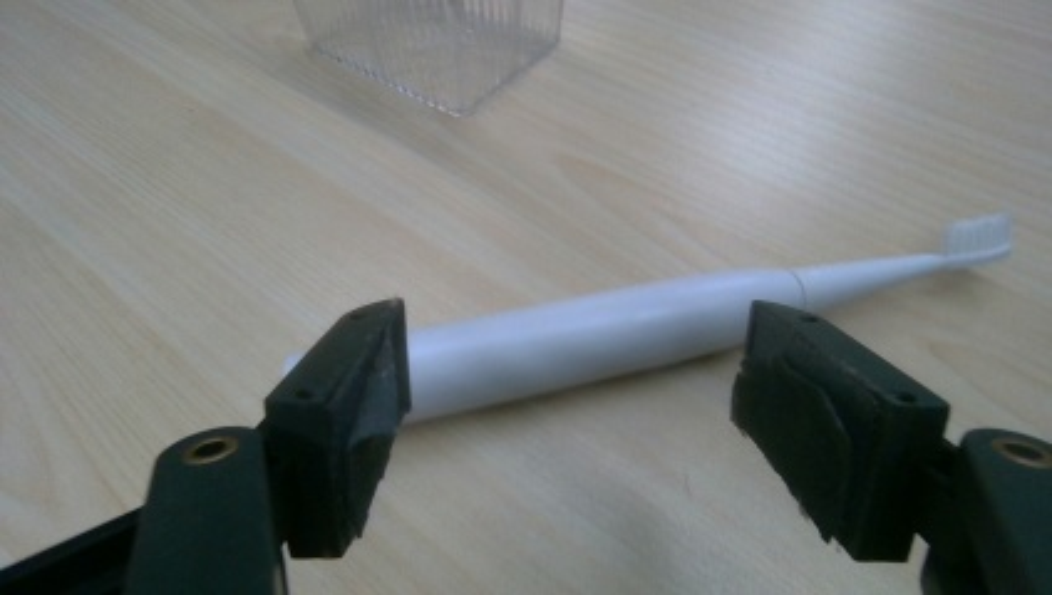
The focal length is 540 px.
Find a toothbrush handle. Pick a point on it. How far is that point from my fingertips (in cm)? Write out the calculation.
Where the fingertips would meet: pixel (567, 328), depth ≈ 11.2 cm
Toothbrush handle: pixel (497, 358), depth ≈ 14.6 cm
Ahead = object depth - fingertip depth = 14.6 - 11.2 = 3.4 cm
Right of the fingertips ≈ -1.6 cm
Down from the fingertips ≈ 1.0 cm
Straight-line distance = √(ahead² + right² + down²) = √(3.4² + (-1.6)² + 1.0²) = 3.9 cm
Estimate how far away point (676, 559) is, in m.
0.135
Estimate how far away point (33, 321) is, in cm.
17.7
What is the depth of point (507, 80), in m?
0.245
